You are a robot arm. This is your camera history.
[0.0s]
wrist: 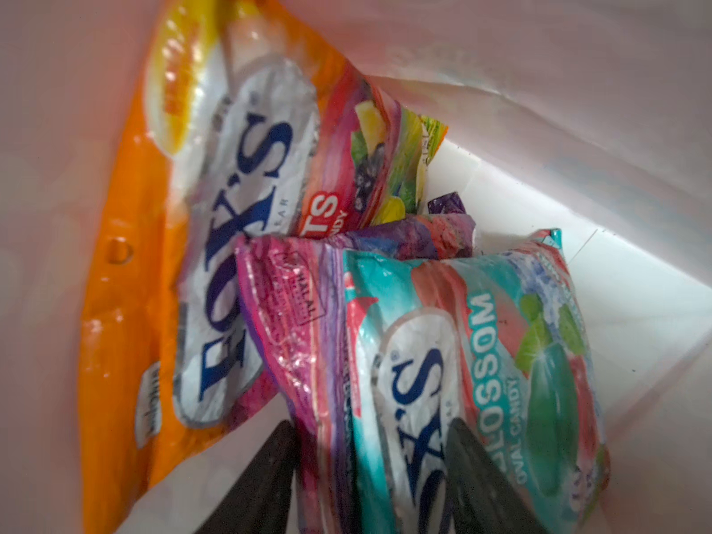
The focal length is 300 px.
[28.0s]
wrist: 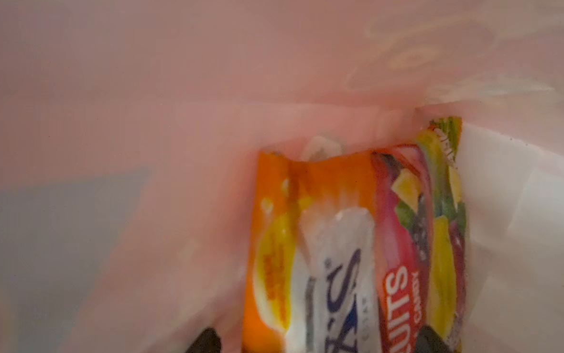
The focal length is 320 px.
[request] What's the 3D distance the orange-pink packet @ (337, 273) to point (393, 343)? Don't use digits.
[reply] Four centimetres
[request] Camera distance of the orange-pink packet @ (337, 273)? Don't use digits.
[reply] Nine centimetres
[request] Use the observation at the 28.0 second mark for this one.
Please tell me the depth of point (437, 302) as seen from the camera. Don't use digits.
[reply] Twelve centimetres
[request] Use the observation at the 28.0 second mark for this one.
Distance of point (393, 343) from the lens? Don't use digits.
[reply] Ten centimetres
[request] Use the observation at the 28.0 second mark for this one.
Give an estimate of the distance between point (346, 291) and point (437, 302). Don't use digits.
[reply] Six centimetres
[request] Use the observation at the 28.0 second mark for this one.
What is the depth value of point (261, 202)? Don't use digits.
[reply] Nine centimetres
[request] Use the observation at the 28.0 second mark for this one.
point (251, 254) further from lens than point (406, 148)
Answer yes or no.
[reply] No
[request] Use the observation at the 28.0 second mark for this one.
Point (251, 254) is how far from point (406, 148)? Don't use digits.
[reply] Seven centimetres
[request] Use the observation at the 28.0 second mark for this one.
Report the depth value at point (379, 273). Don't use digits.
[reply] Ten centimetres
